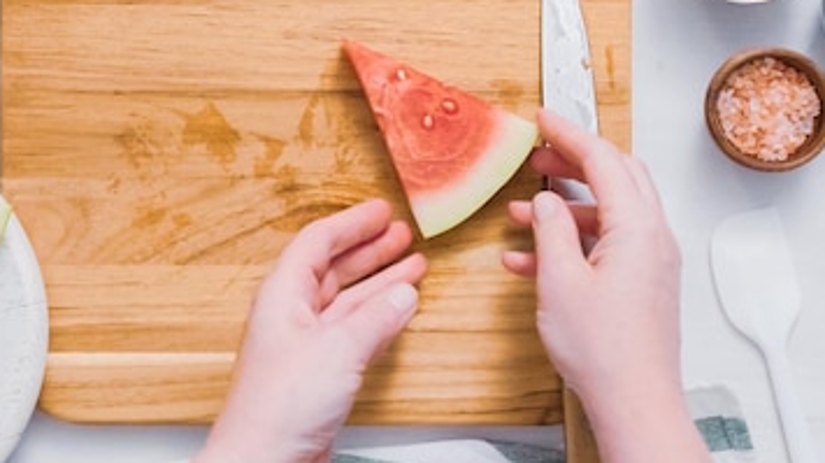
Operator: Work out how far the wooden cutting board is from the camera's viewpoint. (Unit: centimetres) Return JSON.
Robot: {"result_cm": 98.0}
